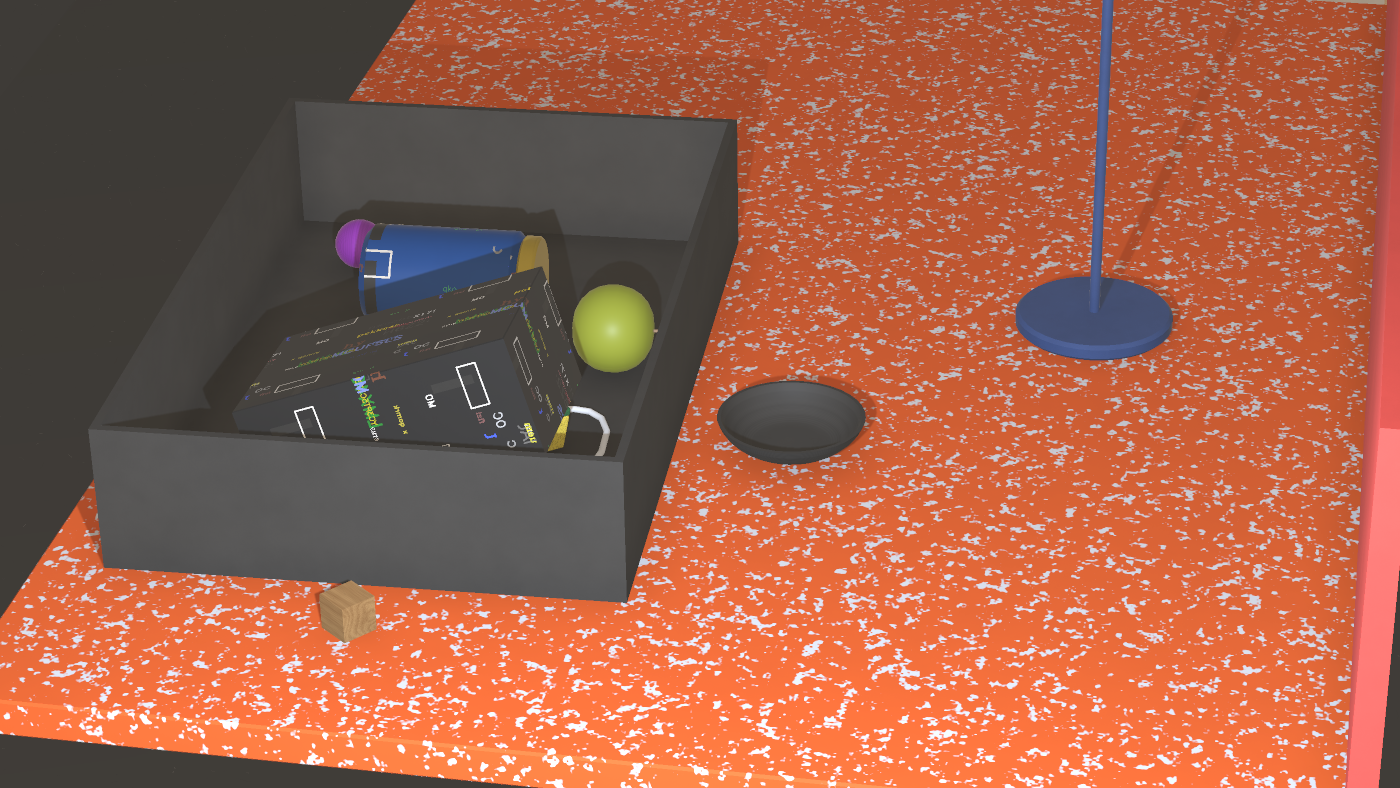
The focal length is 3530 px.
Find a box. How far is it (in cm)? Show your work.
Pixel: (426, 373)
Endpoints: (268, 435), (572, 351)
Apparent size = √((572 - 268)² + (435 - 351)²) = 315 px
Real size ≈ 25.1 cm
Distance from the camera = focal length × real size / apparent size = 3530 × 25.1 / 315 = 281.3 cm
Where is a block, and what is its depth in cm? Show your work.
Pixel: (348, 611)
Endpoints: (322, 622), (374, 600)
Apparent size = √((374 - 322)² + (622 - 600)²) = 56 px
Real size ≈ 4.2 cm
Distance from the camera = focal length × real size / apparent size = 3530 × 4.2 / 56 = 264.8 cm
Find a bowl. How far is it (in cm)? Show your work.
Pixel: (791, 421)
Endpoints: (718, 423), (864, 423)
Apparent size = 864 - 718 = 146 px
Real size ≈ 11.6 cm
Distance from the camera = focal length × real size / apparent size = 3530 × 11.6 / 146 = 280.5 cm
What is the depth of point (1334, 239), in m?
3.118
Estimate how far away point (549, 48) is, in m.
3.514
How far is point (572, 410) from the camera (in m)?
2.854
